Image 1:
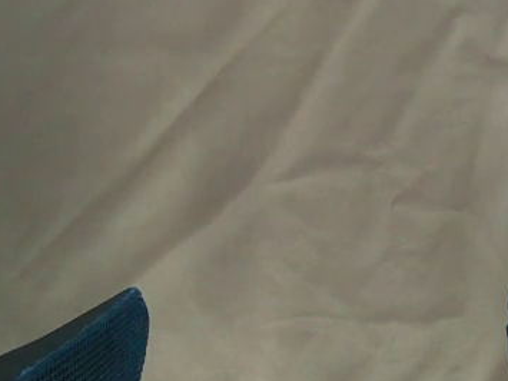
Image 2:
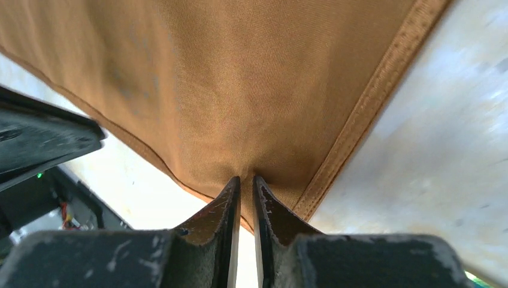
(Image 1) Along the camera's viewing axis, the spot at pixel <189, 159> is 12.7 inches out.
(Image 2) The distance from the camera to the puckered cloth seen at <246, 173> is 5.9 inches.
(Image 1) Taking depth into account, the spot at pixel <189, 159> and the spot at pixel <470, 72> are 7.2 inches apart.
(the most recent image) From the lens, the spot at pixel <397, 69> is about 3.5 inches away.
